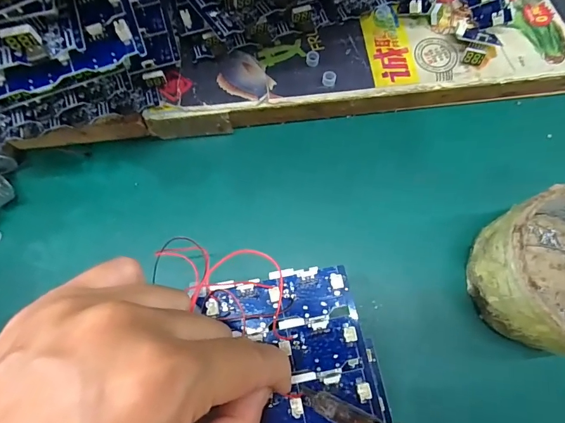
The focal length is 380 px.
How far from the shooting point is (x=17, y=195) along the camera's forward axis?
249 millimetres

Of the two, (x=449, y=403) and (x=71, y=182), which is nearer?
(x=449, y=403)

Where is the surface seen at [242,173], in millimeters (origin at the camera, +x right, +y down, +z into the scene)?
(-27, -26, 254)

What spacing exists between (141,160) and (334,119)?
0.444 ft

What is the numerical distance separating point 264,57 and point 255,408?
0.684ft

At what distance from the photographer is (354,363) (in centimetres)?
17.3

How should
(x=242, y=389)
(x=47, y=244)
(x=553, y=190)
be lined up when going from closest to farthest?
(x=242, y=389) < (x=553, y=190) < (x=47, y=244)

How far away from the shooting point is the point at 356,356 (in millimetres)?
174

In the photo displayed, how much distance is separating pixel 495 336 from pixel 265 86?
0.207 m

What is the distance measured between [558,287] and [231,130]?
22.5 centimetres

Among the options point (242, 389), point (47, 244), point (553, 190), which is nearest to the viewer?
point (242, 389)

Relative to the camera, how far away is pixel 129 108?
0.775 feet

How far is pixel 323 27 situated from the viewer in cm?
25.7

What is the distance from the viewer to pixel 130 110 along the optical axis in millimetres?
237

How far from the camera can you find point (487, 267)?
0.211 m

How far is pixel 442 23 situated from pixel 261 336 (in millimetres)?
238

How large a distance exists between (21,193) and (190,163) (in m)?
0.113

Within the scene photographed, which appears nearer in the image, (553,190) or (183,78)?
(553,190)

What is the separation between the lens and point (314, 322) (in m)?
0.179

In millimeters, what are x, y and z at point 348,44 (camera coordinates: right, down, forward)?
(44, -113, 255)

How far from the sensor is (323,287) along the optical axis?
18.4cm

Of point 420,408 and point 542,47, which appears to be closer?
point 420,408

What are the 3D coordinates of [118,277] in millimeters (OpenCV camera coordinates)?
(-61, 24, 140)
